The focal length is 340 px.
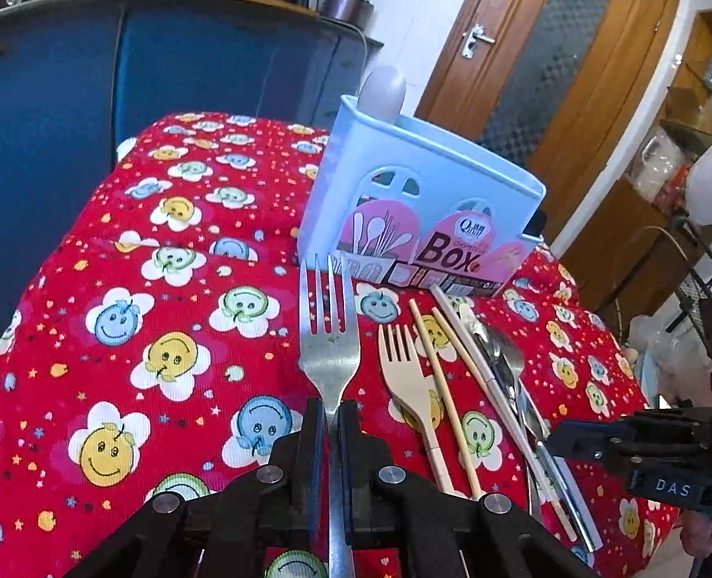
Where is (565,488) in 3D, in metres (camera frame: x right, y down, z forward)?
(0.138, 0.122, 0.156)

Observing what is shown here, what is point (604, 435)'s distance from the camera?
0.477ft

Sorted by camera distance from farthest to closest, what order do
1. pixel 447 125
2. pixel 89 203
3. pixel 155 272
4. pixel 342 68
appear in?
pixel 447 125 → pixel 342 68 → pixel 89 203 → pixel 155 272

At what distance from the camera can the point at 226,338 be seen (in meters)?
0.166

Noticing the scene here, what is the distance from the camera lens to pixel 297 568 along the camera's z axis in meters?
0.098

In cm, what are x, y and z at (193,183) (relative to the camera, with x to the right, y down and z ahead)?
(-14.0, -9.6, 26.0)

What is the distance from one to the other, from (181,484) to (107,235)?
0.185m

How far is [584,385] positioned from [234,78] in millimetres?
870

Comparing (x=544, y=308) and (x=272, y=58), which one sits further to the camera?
(x=272, y=58)

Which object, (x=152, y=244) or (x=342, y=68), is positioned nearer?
(x=152, y=244)

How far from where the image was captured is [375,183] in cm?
19.2

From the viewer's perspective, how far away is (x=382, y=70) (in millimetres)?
152

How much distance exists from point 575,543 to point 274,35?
3.388ft

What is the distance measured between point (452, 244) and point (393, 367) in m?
0.099

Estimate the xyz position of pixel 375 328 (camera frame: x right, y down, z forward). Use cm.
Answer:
(1.2, 2.4, 20.6)

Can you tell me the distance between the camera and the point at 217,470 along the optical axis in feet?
0.387

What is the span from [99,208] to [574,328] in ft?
1.517

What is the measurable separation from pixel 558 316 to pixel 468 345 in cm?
16.7

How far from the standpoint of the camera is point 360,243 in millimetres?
217

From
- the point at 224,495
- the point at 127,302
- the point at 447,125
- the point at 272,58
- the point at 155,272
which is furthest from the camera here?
the point at 447,125

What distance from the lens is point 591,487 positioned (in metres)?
0.165

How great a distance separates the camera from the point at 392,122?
172 mm

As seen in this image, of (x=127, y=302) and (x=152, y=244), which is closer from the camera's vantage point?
(x=127, y=302)
